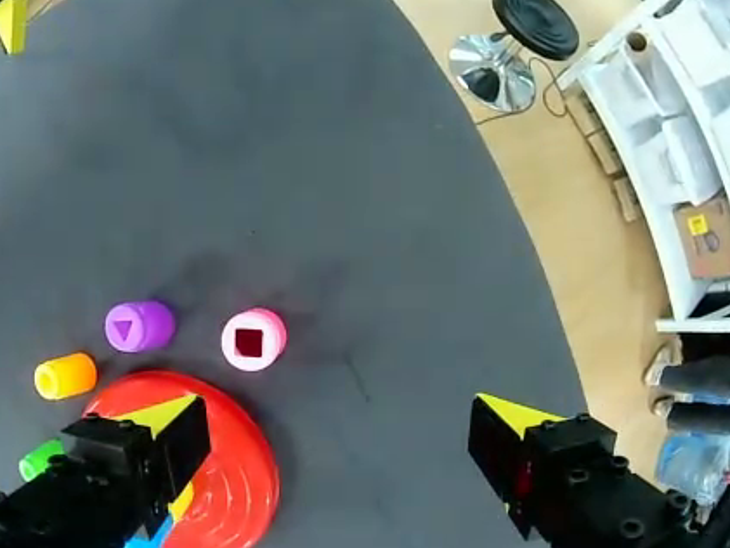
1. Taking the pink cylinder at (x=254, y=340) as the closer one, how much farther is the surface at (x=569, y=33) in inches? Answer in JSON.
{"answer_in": 23.1}
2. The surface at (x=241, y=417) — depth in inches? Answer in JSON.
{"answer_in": 9.5}
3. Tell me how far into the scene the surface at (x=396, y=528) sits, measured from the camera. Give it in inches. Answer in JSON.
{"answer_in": 10.0}
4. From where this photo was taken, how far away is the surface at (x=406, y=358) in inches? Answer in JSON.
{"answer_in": 10.6}
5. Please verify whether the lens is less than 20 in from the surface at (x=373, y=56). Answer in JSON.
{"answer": true}
